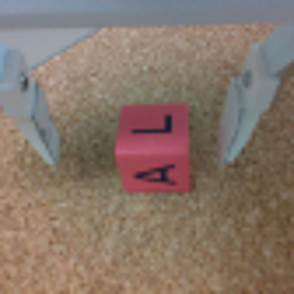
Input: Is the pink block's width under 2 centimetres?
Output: No.
